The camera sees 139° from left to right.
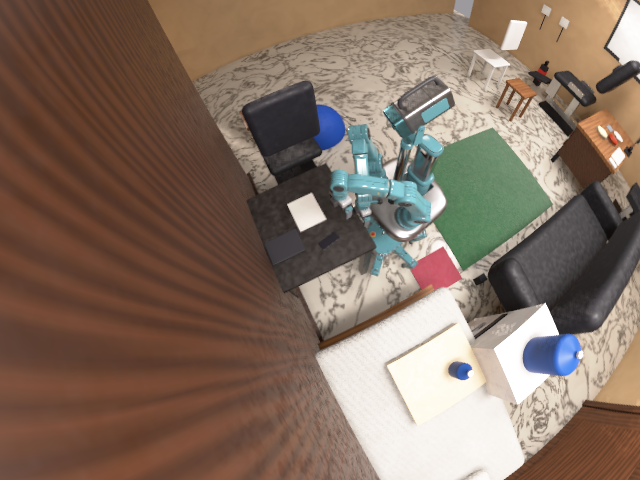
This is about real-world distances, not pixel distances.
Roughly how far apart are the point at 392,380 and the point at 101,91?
5.710ft

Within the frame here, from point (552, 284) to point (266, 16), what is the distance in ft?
17.24

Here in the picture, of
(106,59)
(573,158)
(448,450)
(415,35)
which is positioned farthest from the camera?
(415,35)

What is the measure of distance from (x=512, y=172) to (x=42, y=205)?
348.7cm

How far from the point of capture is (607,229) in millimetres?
1490

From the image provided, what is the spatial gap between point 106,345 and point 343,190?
0.88 m

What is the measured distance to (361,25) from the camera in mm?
3880

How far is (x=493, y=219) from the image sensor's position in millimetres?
2271

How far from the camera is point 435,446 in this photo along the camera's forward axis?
1.16 metres

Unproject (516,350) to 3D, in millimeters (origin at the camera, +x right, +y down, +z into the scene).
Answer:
(1019, 573, 1014)

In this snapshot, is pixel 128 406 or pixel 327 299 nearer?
pixel 128 406

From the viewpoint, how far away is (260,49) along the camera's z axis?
3.80 m

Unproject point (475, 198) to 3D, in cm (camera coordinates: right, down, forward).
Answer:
(160.6, -42.9, 237.1)

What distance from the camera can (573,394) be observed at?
1495mm

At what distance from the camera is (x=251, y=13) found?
3.09m

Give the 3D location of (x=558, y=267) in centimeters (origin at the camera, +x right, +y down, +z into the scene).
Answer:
(196.1, 22.6, 152.8)

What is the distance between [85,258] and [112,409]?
17.1cm

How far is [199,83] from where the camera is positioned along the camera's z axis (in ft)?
12.06

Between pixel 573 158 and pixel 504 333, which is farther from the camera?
pixel 573 158

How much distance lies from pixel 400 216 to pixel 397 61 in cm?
334.6

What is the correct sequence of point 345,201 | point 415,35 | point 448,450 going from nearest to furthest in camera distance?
point 345,201 → point 448,450 → point 415,35

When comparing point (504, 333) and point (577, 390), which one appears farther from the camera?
point (577, 390)

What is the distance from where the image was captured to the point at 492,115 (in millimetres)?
2781
